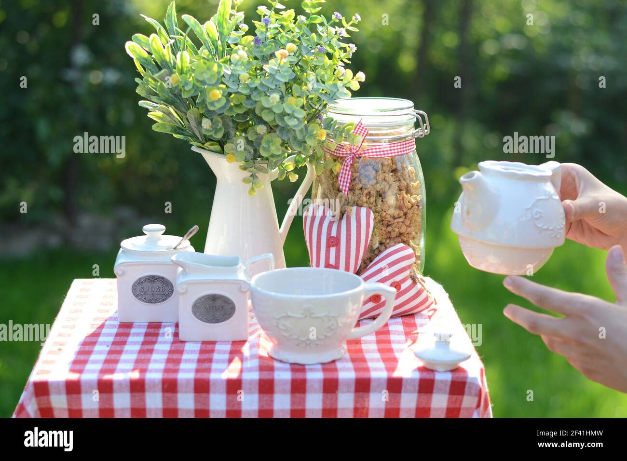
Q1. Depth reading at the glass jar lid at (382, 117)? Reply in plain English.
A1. The distance from the camera to the glass jar lid at (382, 117) is 1.28 metres.

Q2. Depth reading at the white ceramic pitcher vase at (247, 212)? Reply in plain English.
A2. The distance from the camera to the white ceramic pitcher vase at (247, 212) is 1.28 metres.

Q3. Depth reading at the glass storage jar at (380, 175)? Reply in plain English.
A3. The distance from the camera to the glass storage jar at (380, 175) is 1.27 metres.

